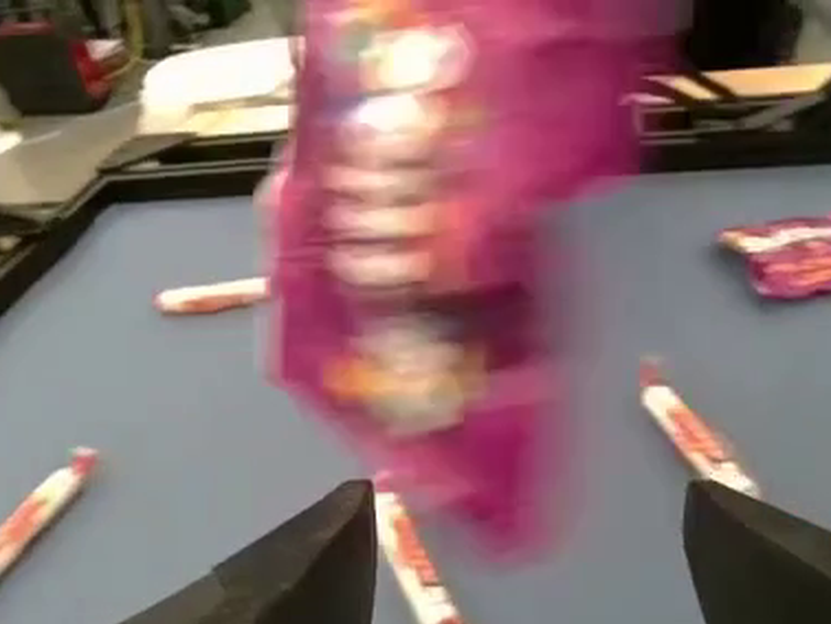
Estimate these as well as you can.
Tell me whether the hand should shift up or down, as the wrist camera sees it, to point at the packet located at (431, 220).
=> Up.
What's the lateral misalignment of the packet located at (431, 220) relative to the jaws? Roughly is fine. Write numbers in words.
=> Fifteen millimetres left.
